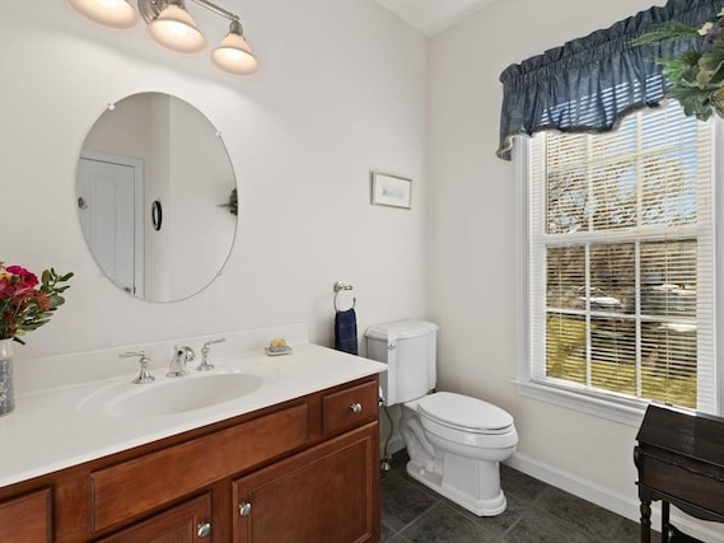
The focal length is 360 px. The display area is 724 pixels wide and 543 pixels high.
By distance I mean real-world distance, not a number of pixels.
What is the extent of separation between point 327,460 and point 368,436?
214 mm

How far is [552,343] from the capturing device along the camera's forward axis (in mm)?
2094

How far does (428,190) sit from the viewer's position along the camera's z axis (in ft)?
8.59

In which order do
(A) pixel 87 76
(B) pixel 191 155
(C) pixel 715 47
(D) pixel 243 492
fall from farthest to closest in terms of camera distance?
(B) pixel 191 155
(A) pixel 87 76
(D) pixel 243 492
(C) pixel 715 47

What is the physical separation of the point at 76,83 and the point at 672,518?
9.92 ft

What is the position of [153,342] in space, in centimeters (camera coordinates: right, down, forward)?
(-82, 28, 142)

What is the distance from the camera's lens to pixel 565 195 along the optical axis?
80.3 inches

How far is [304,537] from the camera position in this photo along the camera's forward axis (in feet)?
4.13

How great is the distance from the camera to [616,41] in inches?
68.2

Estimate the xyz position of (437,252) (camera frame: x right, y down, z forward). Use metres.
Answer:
(0.53, -0.14, 2.60)

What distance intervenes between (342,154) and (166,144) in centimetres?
93

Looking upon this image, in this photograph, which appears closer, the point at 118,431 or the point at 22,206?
the point at 118,431

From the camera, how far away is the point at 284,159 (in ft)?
5.98

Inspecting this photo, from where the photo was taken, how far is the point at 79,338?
1.27 m

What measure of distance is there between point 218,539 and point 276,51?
6.58ft

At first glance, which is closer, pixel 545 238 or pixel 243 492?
pixel 243 492

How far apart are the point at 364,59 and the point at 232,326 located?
1.74m

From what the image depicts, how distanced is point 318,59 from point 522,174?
1.33m

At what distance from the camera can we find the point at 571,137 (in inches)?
79.1

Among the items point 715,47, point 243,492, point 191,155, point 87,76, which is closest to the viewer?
point 715,47

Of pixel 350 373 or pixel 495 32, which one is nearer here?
pixel 350 373

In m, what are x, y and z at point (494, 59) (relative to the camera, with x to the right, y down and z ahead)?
(0.82, -1.32, 2.27)

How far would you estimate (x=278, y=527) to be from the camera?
46.4 inches
